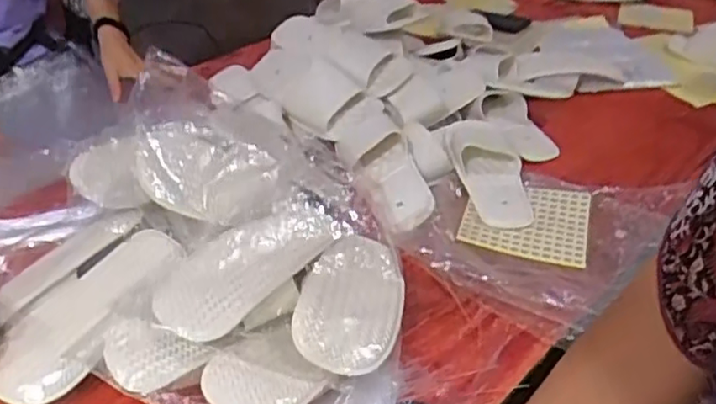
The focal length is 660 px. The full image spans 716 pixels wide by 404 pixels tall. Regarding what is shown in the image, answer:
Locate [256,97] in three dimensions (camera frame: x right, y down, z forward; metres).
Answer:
(-0.163, -0.168, 1.061)

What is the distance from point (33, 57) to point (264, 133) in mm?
668

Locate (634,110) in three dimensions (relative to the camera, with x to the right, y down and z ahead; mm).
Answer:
(489, -161, 1168)

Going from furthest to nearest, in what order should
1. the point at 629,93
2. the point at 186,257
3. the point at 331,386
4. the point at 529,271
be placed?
the point at 629,93 → the point at 529,271 → the point at 186,257 → the point at 331,386

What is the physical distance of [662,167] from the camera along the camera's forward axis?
3.492ft

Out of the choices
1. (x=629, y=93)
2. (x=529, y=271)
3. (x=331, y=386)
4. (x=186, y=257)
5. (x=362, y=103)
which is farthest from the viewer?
(x=629, y=93)

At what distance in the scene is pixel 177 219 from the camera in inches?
32.96

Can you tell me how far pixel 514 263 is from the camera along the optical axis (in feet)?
2.851

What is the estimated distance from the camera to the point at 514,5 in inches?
62.92

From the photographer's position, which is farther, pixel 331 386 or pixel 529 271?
pixel 529 271

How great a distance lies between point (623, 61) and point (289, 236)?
2.829ft

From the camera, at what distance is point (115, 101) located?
1.345 meters

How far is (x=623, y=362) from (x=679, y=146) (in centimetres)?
85.5

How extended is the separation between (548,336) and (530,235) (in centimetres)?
18.5

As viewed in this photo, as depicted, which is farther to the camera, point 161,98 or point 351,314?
point 161,98

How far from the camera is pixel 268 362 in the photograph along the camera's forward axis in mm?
648

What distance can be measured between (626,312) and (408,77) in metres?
0.774

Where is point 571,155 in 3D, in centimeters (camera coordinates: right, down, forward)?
(34.5, -7.6, 106.9)

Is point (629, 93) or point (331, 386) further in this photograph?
point (629, 93)

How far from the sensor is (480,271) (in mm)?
833

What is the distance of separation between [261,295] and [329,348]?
9.7cm

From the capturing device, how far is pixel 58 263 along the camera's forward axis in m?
0.782

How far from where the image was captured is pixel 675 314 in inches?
12.30
